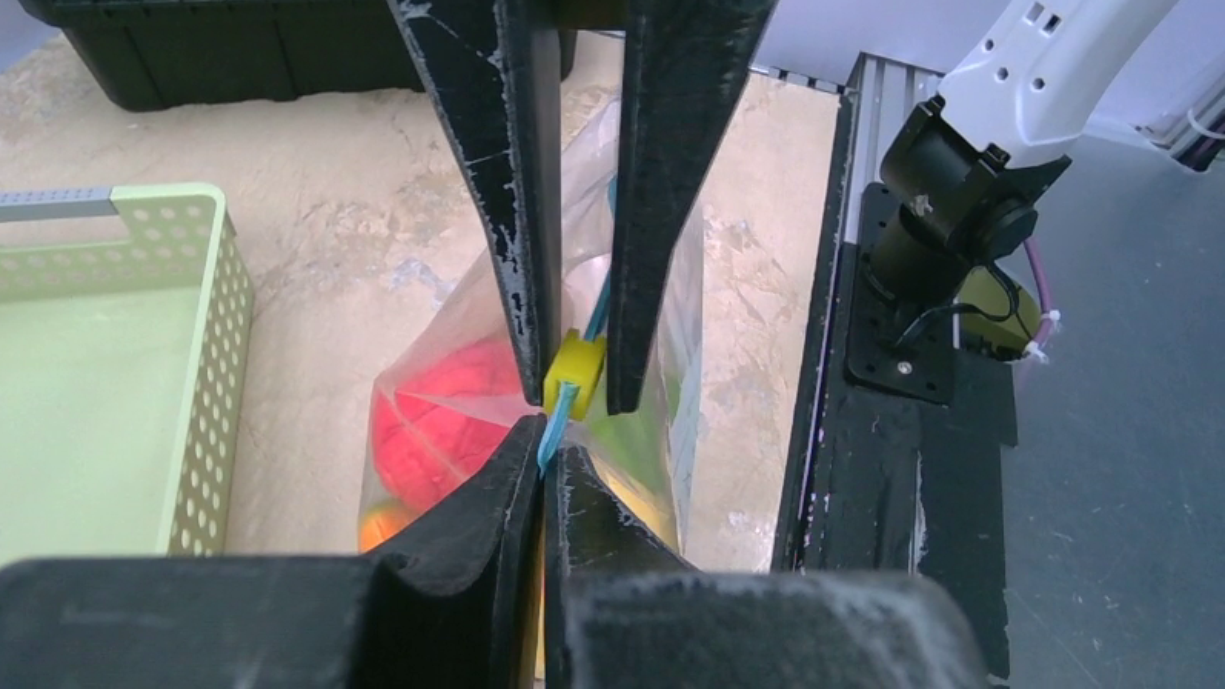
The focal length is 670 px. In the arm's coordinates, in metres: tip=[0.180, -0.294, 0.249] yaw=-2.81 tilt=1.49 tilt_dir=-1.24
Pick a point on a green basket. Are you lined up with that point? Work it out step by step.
Green basket: pixel (86, 331)
Where the gripper would land if it went straight down: (549, 432)
Gap right in the image: about -0.300 m
Gap up in the image: about 0.178 m
Image right, in the arm's axes = (cos(yaw), sin(yaw)) = (cos(-2.81), sin(-2.81)) = (-0.946, -0.326)
Image up, in the arm's axes = (-sin(yaw), cos(yaw)) = (0.326, -0.946)
Move = gap right * image right + gap up * image up = -0.300 * (-0.946, -0.326) + 0.178 * (0.326, -0.946) = (0.342, -0.071) m
New position = tip + move = (0.180, -0.294) + (0.342, -0.071) = (0.522, -0.365) m
Distance to move = sqrt(0.342^2 + (-0.071)^2) = 0.349 m
Lined up (within 0.02 m)? 0.349 >= 0.02, so no
